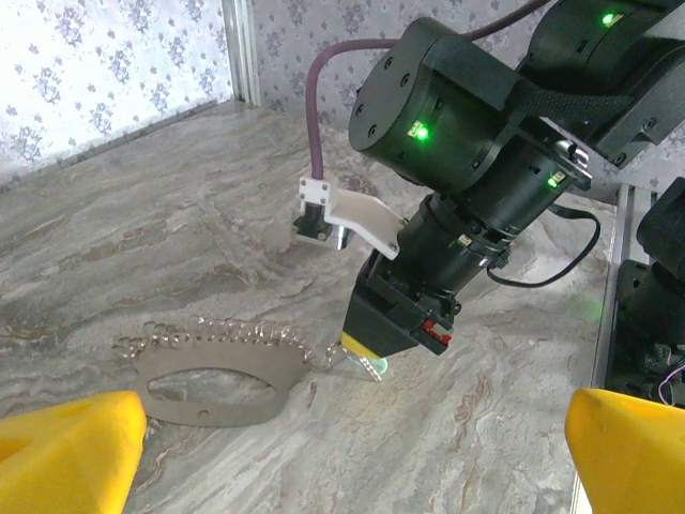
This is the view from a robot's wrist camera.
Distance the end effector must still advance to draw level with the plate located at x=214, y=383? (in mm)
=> 192 mm
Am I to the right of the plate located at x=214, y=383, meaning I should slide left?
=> yes
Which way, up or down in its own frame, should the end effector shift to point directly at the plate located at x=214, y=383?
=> down
